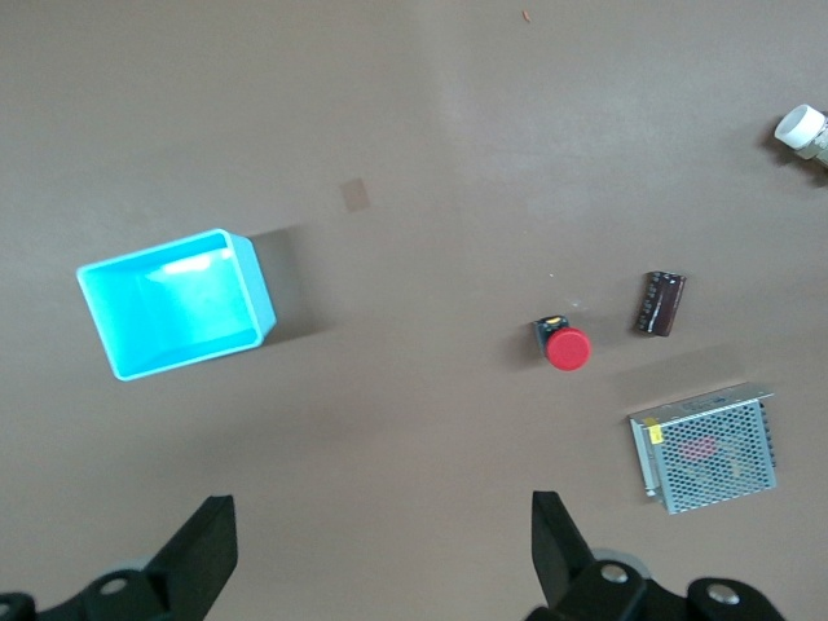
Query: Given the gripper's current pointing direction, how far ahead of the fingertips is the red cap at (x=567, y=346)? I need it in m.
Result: Approximately 0.281 m
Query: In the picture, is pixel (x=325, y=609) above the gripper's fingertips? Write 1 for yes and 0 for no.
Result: 0
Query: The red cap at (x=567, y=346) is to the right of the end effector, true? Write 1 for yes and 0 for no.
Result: 1
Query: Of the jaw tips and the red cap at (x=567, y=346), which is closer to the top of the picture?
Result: The red cap at (x=567, y=346)
